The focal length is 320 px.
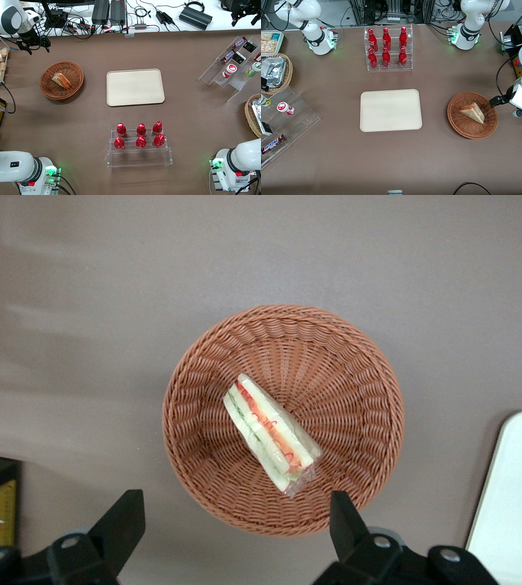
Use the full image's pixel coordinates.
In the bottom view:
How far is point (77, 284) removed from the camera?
0.415 metres

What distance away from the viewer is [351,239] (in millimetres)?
392

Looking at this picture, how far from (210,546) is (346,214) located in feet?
1.631

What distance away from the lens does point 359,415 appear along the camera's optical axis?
41.7 centimetres

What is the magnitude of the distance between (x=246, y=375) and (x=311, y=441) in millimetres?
112

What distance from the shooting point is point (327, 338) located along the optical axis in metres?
0.383

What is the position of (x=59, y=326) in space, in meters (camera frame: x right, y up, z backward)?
(-0.276, 0.093, -0.426)

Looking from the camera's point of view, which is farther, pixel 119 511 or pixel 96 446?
pixel 96 446

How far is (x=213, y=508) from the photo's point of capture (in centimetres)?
40.3

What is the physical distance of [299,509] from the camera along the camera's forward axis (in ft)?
1.388

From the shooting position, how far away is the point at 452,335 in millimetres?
408

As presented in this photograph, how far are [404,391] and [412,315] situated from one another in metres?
0.099

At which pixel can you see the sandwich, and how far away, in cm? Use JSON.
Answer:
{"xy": [268, 433], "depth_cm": 34.3}

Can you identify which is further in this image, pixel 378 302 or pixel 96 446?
pixel 96 446

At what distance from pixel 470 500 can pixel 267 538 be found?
297 millimetres

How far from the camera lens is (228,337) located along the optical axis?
379 mm

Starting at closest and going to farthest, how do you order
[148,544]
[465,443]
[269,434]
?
1. [269,434]
2. [465,443]
3. [148,544]

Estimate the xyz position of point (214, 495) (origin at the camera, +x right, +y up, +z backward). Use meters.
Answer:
(-0.064, -0.133, -0.413)
